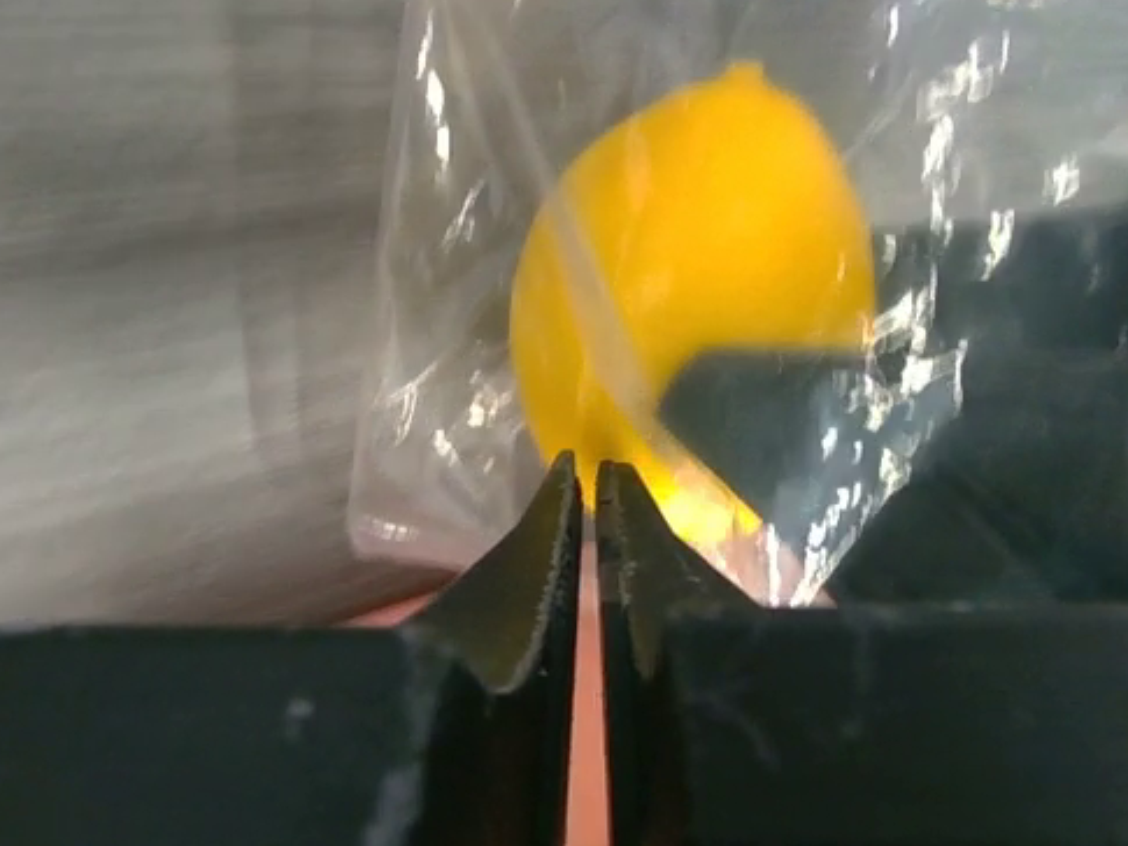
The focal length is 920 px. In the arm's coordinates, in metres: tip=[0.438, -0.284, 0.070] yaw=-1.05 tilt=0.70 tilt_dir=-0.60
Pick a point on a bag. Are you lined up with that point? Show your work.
Bag: at (452, 380)
Where the gripper would land if lowered straight down: (545, 428)
Offset right in the image ≈ -0.001 m
Offset up in the image ≈ -0.009 m, after correcting for the viewing angle (in raw pixels, the point is above the landing spot)
Image right, in the arm's axes = (cos(yaw), sin(yaw)) = (cos(-1.05), sin(-1.05)) = (0.498, -0.867)
Image up, in the arm's axes = (-sin(yaw), cos(yaw)) = (0.867, 0.498)
Move = offset right * image right + offset up * image up = -0.001 * (0.498, -0.867) + (-0.009) * (0.867, 0.498) = (-0.008, -0.004) m
New position = tip + move = (0.438, -0.284) + (-0.008, -0.004) = (0.430, -0.288) m
Length of the move = sqrt((-0.008)^2 + (-0.004)^2) = 0.009 m
Lined up (within 0.02 m)? 0.009 < 0.02, so yes
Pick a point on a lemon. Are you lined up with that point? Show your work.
Lemon: at (684, 263)
Where the gripper would land if lowered straight down: (545, 428)
Offset right in the image ≈ 0.022 m
Offset up in the image ≈ 0.029 m
Image right, in the arm's axes = (cos(yaw), sin(yaw)) = (cos(-1.05), sin(-1.05)) = (0.498, -0.867)
Image up, in the arm's axes = (-sin(yaw), cos(yaw)) = (0.867, 0.498)
Move = offset right * image right + offset up * image up = 0.022 * (0.498, -0.867) + 0.029 * (0.867, 0.498) = (0.036, -0.005) m
New position = tip + move = (0.438, -0.284) + (0.036, -0.005) = (0.474, -0.289) m
Length of the move = sqrt(0.036^2 + (-0.005)^2) = 0.036 m
Lined up (within 0.02 m)? 0.036 >= 0.02, so no
